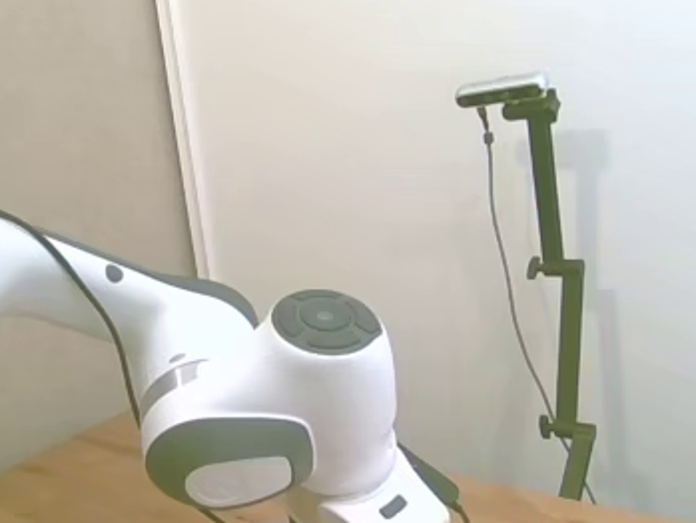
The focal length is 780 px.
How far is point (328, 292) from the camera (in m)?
0.517
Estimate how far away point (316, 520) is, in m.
0.578
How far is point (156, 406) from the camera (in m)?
0.514
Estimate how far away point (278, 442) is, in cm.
49.1
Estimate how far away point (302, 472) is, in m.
0.512
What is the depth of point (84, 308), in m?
0.547
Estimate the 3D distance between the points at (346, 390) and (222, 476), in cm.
9.6
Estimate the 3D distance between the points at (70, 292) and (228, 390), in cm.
13.2
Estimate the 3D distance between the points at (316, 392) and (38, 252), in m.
0.197
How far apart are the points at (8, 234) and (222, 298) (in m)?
0.171
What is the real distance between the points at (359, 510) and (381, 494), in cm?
2.0
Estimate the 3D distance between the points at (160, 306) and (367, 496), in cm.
20.1
